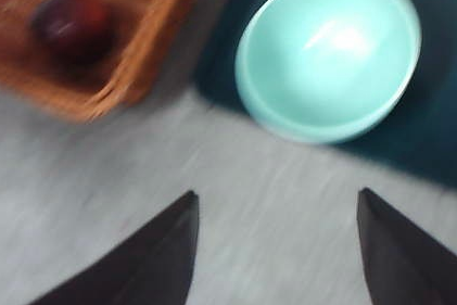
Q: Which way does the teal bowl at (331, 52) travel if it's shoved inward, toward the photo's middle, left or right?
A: left
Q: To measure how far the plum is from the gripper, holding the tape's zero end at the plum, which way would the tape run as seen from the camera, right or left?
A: right
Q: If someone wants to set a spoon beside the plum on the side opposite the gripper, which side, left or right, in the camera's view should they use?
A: left
